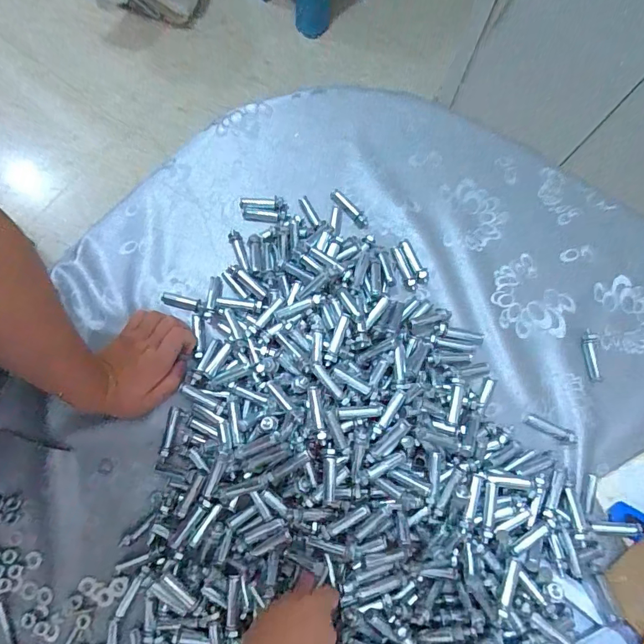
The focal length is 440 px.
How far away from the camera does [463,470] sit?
16.69 inches

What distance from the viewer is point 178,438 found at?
448 mm

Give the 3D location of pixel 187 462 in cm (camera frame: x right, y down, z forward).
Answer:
(-13.7, 14.3, 44.4)

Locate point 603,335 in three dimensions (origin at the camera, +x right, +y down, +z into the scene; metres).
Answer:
(0.314, 0.015, 0.487)

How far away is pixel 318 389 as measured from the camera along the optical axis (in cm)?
42.9

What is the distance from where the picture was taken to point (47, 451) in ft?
1.48

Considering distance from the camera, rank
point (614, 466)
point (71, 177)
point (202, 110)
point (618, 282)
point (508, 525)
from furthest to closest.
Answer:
point (71, 177) → point (202, 110) → point (618, 282) → point (614, 466) → point (508, 525)

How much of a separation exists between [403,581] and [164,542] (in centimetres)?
23.1

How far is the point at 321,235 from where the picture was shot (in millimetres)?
482

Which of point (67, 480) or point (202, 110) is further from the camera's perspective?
point (202, 110)

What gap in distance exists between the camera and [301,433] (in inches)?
16.54

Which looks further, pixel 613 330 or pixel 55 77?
pixel 55 77

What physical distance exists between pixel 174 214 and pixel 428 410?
0.36 metres

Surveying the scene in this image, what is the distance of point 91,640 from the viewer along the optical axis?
0.41 m

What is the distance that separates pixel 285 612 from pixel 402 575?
12.7cm

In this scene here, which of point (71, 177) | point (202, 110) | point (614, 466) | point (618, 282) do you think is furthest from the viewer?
point (71, 177)

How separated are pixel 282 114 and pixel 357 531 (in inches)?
19.13

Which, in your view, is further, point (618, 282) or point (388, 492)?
point (618, 282)

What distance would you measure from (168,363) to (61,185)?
4.697 feet

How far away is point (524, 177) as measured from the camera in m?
0.53

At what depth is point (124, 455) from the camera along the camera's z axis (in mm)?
451

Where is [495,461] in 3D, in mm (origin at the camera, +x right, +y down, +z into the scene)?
(173, 139, 436)

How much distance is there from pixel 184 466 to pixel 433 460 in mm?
248
